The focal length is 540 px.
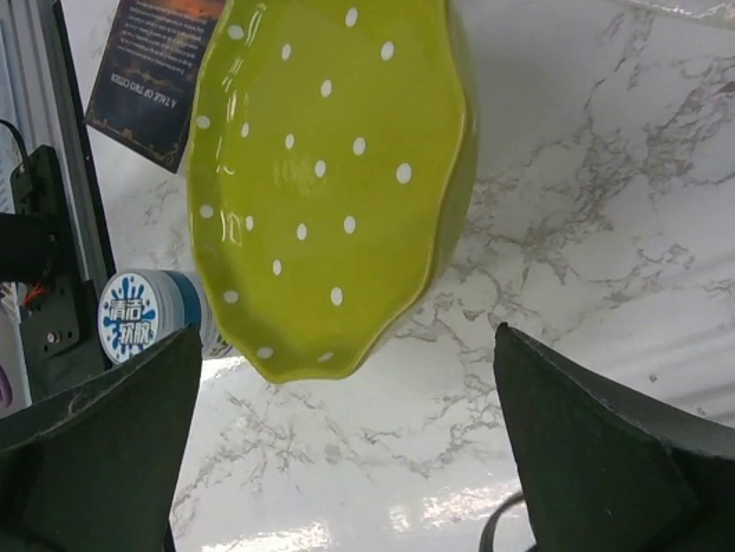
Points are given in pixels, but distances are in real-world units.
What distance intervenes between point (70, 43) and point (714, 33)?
1.780ft

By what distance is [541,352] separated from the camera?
122mm

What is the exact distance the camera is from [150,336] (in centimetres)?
32.9

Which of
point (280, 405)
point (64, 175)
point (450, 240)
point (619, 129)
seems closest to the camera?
point (450, 240)

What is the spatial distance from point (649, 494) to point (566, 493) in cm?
3.1

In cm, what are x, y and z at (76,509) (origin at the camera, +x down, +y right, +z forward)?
(3.6, -4.4, 8.2)

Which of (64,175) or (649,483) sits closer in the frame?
(649,483)

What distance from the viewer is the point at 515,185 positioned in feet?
0.952

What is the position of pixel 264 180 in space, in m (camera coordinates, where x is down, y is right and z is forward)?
(-0.047, -0.051, 0.264)

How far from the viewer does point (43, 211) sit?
49.9cm

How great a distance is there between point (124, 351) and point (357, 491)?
0.560ft

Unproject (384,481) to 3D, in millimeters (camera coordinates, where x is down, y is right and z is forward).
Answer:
(122, 10, 323)

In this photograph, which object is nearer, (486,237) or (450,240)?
(450,240)

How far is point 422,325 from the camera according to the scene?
0.315m

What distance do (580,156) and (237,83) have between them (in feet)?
0.585

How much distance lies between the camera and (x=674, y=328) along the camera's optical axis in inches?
9.89

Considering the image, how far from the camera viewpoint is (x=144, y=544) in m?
0.108

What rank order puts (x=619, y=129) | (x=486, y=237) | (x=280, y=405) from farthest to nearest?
(x=280, y=405)
(x=486, y=237)
(x=619, y=129)

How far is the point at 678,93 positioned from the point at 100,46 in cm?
46.8

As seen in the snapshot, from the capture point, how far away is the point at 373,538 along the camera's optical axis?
325mm

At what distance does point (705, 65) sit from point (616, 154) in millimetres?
53

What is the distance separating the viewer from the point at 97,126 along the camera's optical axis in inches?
17.61

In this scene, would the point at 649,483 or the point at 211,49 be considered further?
the point at 211,49
